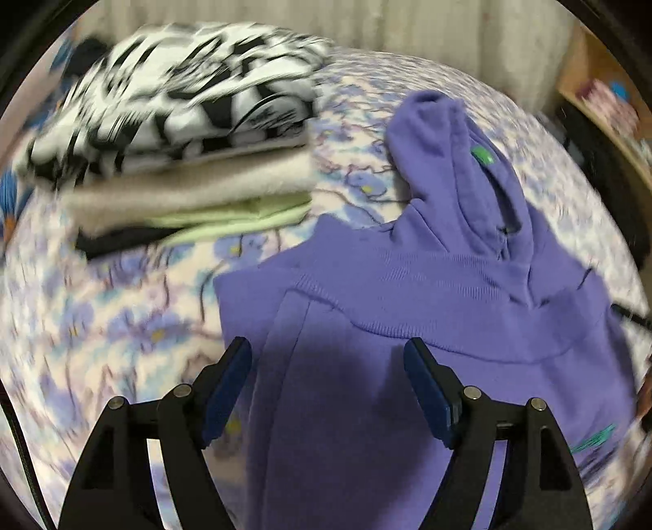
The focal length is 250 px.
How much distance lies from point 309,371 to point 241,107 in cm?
16.3

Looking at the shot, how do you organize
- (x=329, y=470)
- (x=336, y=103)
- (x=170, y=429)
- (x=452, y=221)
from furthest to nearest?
(x=336, y=103)
(x=452, y=221)
(x=329, y=470)
(x=170, y=429)

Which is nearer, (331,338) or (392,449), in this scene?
(392,449)

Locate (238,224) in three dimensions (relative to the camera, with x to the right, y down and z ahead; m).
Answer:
(-0.076, -0.047, 0.211)

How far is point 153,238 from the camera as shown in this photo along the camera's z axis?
197 millimetres

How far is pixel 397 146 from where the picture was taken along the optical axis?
0.251 m

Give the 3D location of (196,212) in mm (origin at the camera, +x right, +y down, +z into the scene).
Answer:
(-113, -57, 197)

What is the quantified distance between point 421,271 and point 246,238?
0.483 feet

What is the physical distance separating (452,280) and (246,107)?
185 mm

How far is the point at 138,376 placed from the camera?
0.139 meters

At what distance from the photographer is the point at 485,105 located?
0.471 m

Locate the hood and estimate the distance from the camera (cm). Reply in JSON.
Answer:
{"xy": [460, 162], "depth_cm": 23.9}

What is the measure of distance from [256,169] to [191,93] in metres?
0.083

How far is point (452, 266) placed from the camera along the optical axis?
18.0cm

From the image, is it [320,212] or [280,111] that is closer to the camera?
[280,111]

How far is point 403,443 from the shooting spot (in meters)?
0.108

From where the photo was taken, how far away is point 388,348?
13.8cm

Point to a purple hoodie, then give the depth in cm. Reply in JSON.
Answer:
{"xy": [428, 309], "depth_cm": 15.5}

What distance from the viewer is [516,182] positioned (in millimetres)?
250
